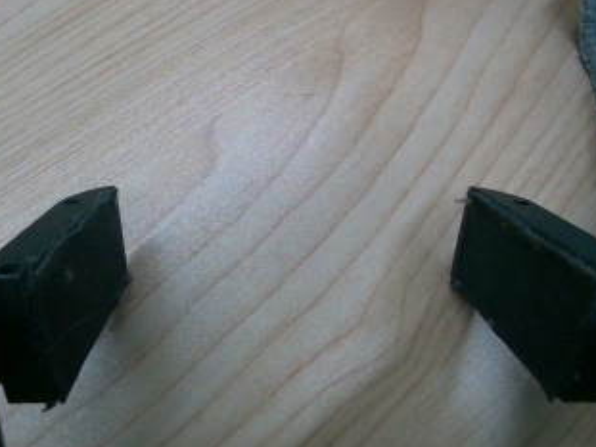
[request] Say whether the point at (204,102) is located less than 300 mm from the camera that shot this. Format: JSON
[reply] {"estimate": true}
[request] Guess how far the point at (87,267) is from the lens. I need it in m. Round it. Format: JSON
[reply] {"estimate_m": 0.08}
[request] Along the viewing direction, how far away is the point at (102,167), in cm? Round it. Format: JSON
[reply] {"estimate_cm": 11}
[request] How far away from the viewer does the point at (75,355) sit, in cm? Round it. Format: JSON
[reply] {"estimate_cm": 7}
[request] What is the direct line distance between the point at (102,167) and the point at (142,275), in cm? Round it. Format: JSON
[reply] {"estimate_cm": 3}
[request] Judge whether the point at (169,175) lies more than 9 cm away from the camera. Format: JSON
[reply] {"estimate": true}
